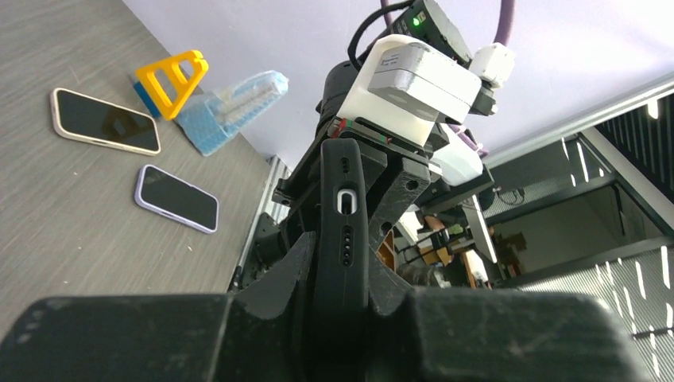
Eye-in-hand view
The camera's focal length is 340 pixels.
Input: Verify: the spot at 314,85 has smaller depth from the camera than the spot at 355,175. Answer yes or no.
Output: no
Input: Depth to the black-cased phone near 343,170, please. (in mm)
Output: 105
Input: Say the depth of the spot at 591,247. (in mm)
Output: 4438
